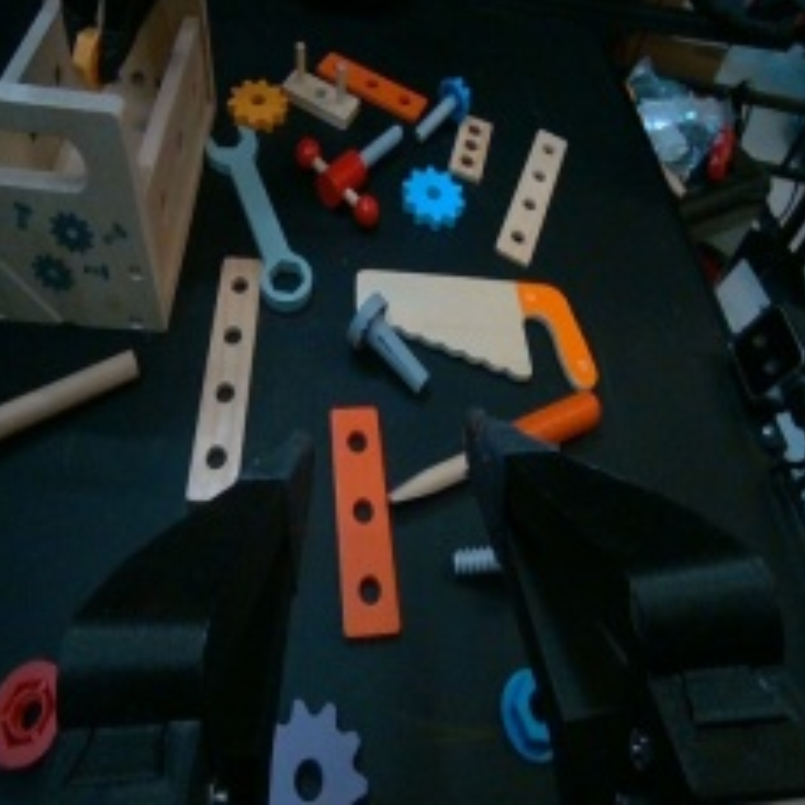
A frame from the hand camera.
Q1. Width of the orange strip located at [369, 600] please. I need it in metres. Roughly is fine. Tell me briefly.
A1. About 0.03 m across.

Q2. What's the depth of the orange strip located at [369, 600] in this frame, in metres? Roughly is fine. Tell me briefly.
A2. Maybe 0.30 m.

